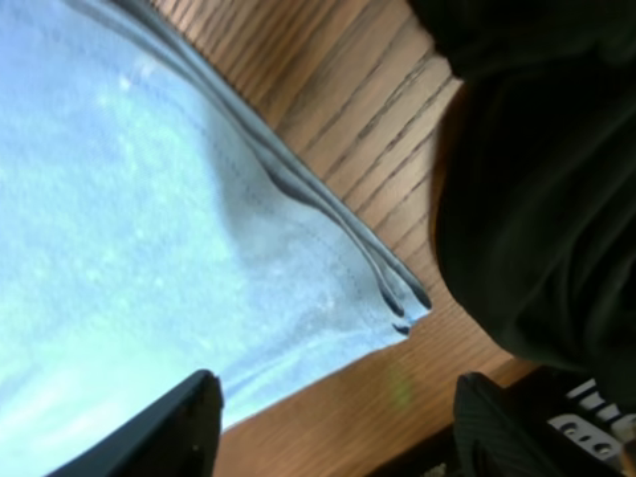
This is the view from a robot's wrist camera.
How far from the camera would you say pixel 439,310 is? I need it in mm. 201 millimeters, roughly.
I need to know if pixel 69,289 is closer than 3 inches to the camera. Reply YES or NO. NO
